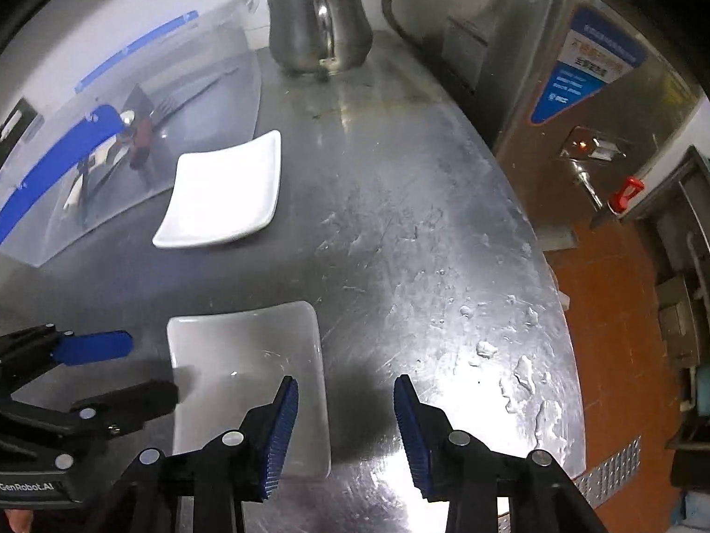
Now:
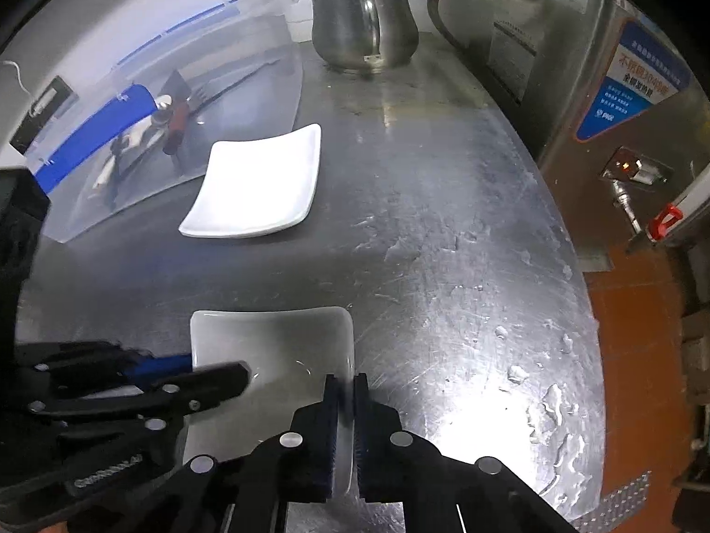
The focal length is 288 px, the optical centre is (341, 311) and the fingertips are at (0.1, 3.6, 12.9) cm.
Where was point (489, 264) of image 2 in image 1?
[449, 249]
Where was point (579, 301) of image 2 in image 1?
[541, 276]
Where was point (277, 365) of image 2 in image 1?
[249, 361]
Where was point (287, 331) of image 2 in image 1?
[255, 330]
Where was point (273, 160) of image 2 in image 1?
[236, 168]
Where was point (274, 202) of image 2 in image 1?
[239, 208]
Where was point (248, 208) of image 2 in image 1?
[217, 215]
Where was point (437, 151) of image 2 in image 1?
[394, 147]
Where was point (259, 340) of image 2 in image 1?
[230, 340]
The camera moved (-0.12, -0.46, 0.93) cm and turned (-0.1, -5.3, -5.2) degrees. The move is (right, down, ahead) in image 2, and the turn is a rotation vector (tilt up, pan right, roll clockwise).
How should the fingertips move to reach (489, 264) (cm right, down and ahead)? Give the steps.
Match in image 1: (449, 249)
Lens distortion: too large to triangulate
Depth by eye ≈ 15.7 cm
Right of the camera ≈ 9.0 cm
Down from the camera ≈ -2.8 cm
From the fingertips = (right, down, depth) − fingertips = (9.0, -2.8, 15.7) − (0.1, 3.6, 12.9) = (8.9, -6.4, 2.8) cm
Is that point where the fingertips would close? no
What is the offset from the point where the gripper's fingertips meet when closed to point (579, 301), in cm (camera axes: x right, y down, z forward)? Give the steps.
Match in image 1: (541, 276)
Lens distortion: too large to triangulate
Depth by eye ≈ 14.0 cm
Right of the camera ≈ 15.5 cm
Down from the camera ≈ -0.6 cm
From the fingertips = (right, down, depth) − fingertips = (15.5, -0.6, 14.0) − (0.1, 3.6, 12.9) = (15.4, -4.2, 1.1) cm
Is that point where the fingertips would close? no
